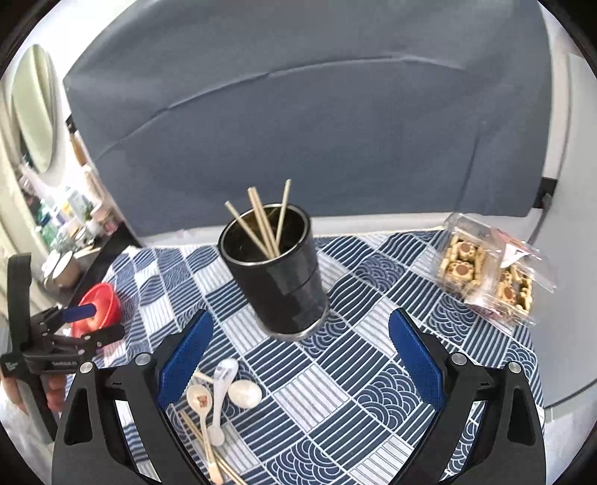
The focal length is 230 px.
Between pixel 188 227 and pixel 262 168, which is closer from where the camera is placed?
pixel 262 168

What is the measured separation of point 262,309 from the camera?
276 mm

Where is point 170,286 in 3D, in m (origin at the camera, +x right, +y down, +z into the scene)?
(-0.276, 0.084, 0.441)

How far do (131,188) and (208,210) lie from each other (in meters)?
0.255

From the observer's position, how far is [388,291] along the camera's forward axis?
1.114 feet

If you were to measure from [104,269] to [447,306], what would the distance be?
852 mm

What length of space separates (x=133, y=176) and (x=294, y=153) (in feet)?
1.403

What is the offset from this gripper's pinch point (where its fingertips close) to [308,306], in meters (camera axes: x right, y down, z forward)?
(0.012, 0.037, 0.154)

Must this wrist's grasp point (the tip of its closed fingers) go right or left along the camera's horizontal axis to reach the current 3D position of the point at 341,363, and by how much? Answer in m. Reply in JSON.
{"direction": "right", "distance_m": 0.058}

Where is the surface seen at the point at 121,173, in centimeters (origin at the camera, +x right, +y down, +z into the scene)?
(-47.3, -20.1, 46.1)

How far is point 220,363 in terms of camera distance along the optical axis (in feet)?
0.959

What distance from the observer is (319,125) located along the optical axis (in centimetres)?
34.7

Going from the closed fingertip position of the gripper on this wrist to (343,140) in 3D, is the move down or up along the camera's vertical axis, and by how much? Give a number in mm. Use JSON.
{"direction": "up", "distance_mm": 222}

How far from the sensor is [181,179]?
461 millimetres

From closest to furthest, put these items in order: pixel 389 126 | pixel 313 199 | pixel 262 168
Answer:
pixel 389 126 < pixel 262 168 < pixel 313 199

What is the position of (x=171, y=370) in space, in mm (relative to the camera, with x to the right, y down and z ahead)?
(-47, 46, 68)

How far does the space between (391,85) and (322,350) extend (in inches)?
16.32

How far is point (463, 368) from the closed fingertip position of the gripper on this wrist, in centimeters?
9.2

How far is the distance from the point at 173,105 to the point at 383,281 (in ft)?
1.653

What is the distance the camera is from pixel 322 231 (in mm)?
484

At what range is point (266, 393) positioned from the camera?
0.859 ft

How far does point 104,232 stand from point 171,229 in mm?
276

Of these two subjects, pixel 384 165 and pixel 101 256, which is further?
pixel 101 256

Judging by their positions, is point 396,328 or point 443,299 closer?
point 396,328

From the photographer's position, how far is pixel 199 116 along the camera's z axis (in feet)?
1.155

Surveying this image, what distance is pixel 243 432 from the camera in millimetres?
222

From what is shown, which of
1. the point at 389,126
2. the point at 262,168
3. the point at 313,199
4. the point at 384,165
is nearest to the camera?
the point at 389,126
